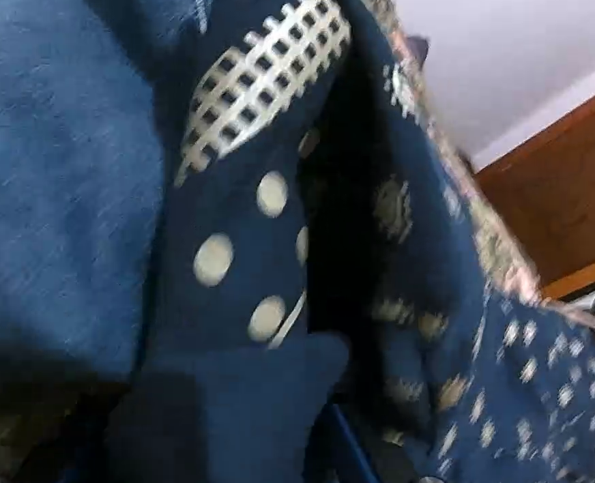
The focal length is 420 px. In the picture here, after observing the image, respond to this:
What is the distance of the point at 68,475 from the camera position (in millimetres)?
62

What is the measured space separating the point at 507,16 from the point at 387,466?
181.4cm

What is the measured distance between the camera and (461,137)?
2039 millimetres

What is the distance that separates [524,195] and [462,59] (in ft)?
2.48

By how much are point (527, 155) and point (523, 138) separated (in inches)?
4.01

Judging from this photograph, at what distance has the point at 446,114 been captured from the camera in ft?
6.16

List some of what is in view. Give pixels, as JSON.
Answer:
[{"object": "navy garment", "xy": [252, 241]}]

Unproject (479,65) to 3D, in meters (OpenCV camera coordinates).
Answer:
(0.817, -0.775, 1.599)

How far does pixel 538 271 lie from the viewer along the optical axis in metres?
1.75

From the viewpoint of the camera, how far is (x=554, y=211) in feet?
5.73

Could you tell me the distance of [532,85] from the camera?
1708 mm

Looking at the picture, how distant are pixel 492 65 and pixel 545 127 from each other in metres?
0.52

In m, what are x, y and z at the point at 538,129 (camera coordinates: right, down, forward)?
(1.277, -0.613, 1.877)

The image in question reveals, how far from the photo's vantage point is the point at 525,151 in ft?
6.35

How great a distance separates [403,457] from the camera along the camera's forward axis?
0.274 ft
